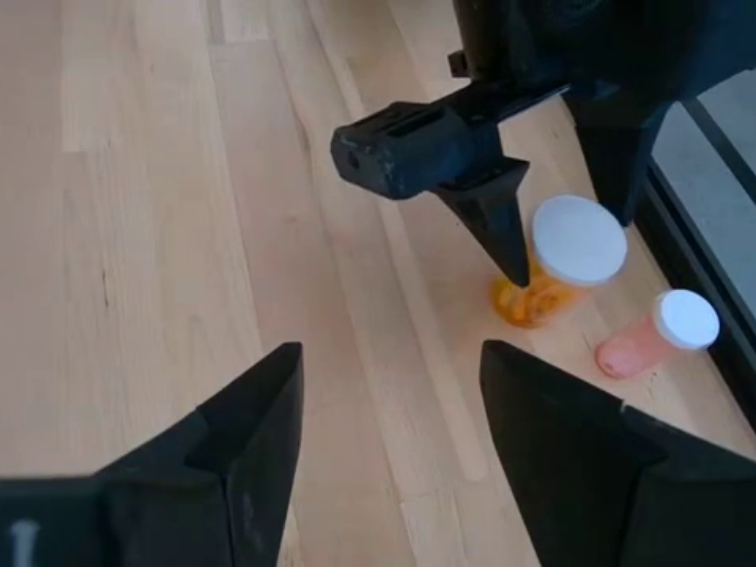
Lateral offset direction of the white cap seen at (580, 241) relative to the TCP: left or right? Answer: right
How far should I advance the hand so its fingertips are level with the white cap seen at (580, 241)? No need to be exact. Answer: 0.12 meters
